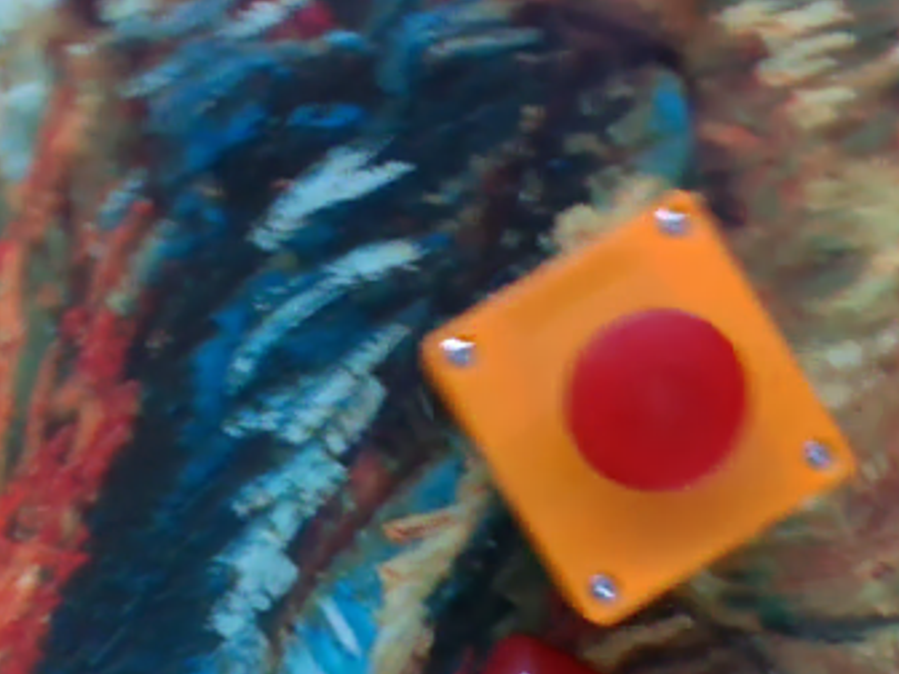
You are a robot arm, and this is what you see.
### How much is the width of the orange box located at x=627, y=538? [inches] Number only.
2.9

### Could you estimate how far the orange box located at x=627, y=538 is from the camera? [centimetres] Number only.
27.4

